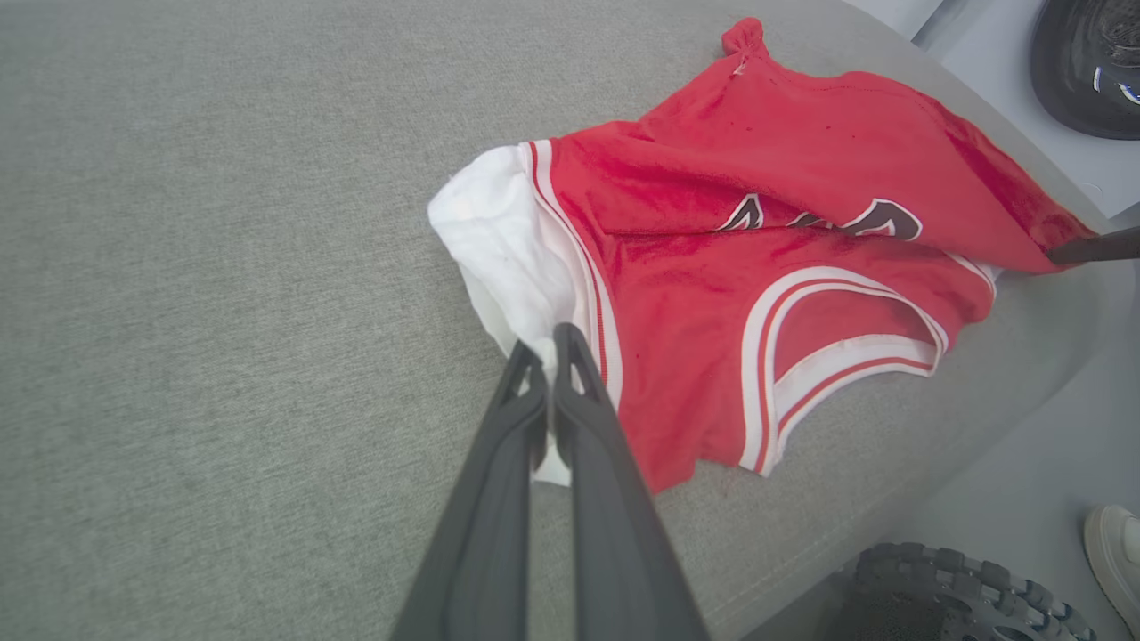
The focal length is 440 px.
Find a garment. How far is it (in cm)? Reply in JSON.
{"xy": [769, 234], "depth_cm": 25.3}
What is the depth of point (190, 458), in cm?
14.7
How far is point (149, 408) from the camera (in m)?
0.150
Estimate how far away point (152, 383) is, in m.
0.154
